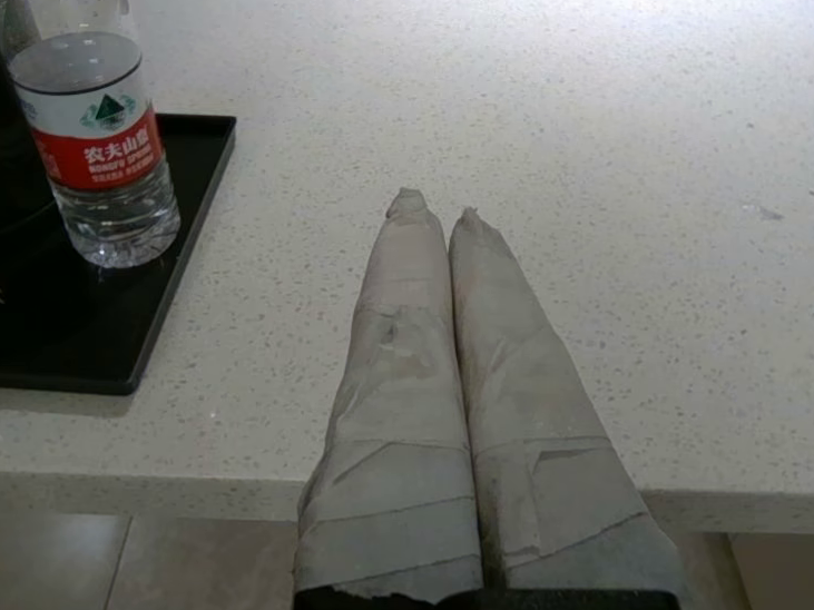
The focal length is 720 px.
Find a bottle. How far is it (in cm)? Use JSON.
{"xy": [66, 39], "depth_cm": 33.1}
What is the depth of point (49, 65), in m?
0.336
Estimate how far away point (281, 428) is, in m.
0.353
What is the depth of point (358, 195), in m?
0.479
